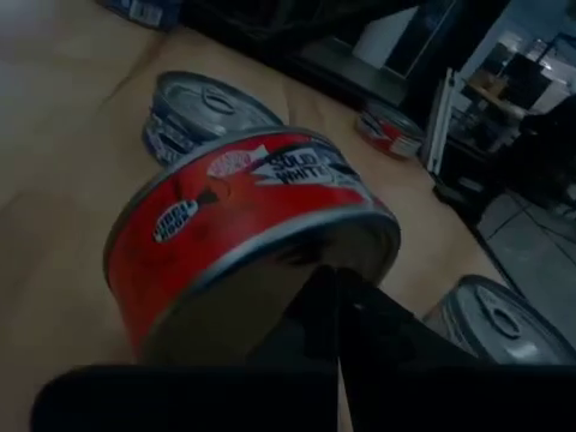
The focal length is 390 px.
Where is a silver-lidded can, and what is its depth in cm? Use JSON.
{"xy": [483, 317], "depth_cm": 19.4}
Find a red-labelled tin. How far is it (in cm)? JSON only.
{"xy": [261, 210], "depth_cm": 9.3}
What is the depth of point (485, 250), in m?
0.363
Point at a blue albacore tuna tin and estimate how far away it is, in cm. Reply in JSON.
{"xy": [202, 109], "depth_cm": 22.1}
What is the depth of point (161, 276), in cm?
9.1
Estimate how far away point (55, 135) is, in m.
0.193
